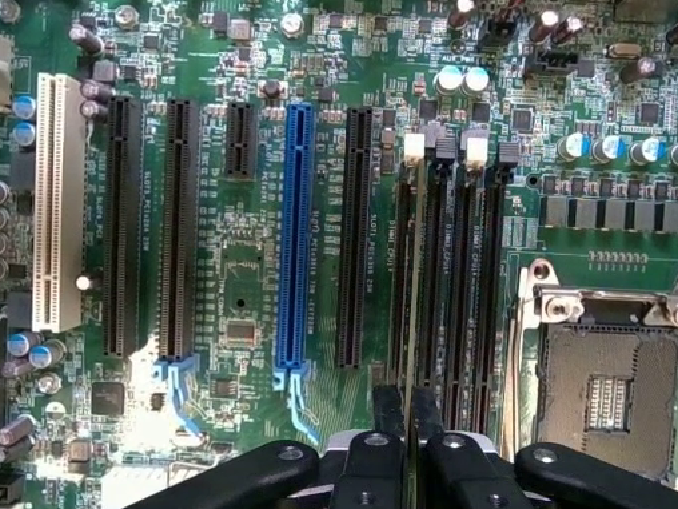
Behind point (451, 457), at a greater camera distance, sits point (67, 394), by 3.4 in.
Taking depth into account, point (451, 457) and point (603, 160) are 5.0 in apart.
The distance separating point (302, 185) and the CPU socket @ (615, 389) is roughly 5.3 in.
Of the two, the CPU socket @ (615, 389) and point (585, 482), the farther is the CPU socket @ (615, 389).
The z-distance from the camera to point (302, 185) is 7.0 in.
In this image, the depth of point (603, 160) is roughly 7.1 in.
